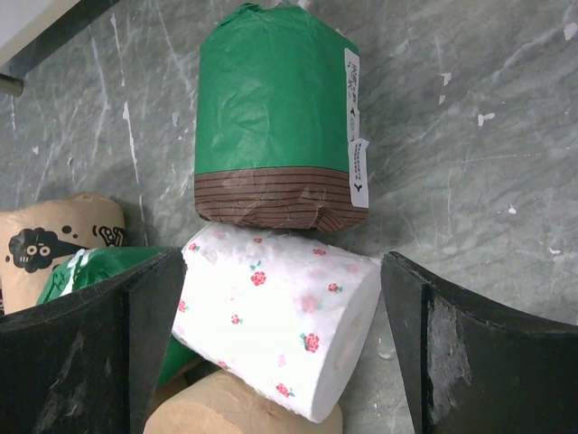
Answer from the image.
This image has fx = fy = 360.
Give me the signed offset of the white sticker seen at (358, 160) from the camera along each of the axes x forward, y right, z up, in centimetres. (23.6, 4.1, 3.6)
